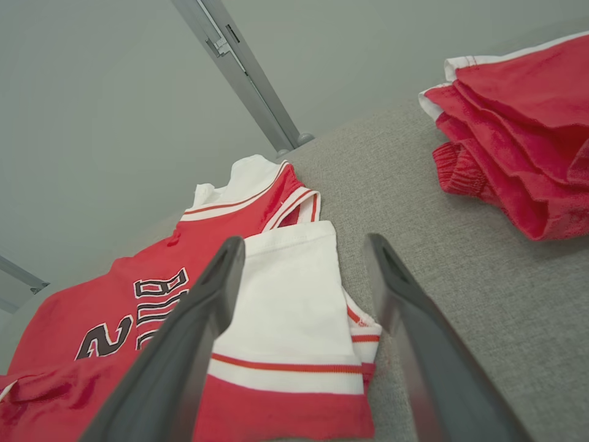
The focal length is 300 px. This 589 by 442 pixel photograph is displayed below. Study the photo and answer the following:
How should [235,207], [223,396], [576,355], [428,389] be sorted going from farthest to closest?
[235,207]
[223,396]
[576,355]
[428,389]

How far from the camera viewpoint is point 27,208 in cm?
79.0

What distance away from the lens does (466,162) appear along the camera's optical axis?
0.164 metres

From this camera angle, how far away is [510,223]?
0.545 feet

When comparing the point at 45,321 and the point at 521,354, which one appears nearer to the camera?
the point at 521,354

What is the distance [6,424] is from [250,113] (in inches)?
23.54

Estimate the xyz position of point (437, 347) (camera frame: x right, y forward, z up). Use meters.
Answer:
(0.033, 0.069, -0.029)

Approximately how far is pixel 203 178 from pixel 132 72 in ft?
0.874

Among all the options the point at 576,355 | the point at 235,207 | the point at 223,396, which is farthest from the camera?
the point at 235,207

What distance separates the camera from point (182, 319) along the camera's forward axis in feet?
0.231

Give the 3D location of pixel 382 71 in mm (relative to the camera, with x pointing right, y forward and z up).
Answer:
(178, 604, 302)

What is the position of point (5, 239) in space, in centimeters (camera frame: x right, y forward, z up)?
(-86.3, 86.3, -5.6)

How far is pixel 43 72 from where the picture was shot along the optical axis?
0.573 meters

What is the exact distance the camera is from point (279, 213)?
26.2 centimetres

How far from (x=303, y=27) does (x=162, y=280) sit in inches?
20.16

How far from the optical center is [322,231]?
9.08 inches

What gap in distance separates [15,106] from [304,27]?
24.66 inches

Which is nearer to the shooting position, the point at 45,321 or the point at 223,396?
the point at 223,396

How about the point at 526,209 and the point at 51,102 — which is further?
the point at 51,102

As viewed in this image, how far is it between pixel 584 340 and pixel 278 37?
61.3 centimetres

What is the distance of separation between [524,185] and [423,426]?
0.392 feet

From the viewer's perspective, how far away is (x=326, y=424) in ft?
0.454

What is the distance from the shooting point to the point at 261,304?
0.204 meters
